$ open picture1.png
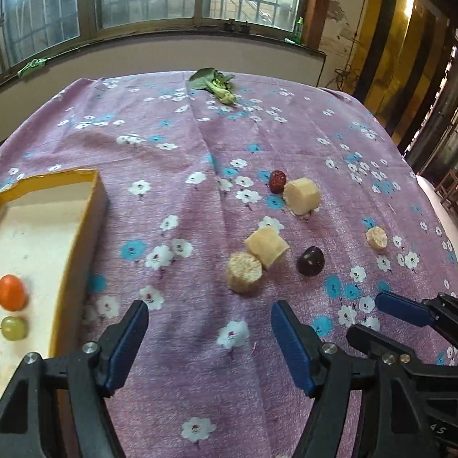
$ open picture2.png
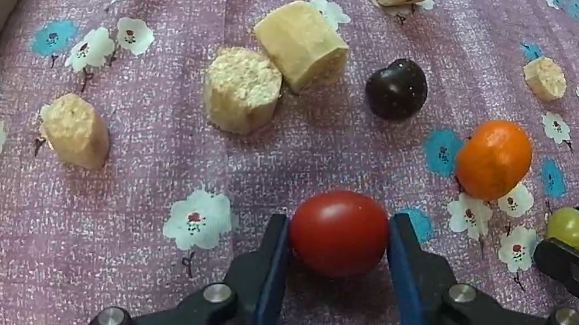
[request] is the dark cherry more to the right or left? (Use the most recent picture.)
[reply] Right
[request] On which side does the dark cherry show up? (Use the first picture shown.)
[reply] Right
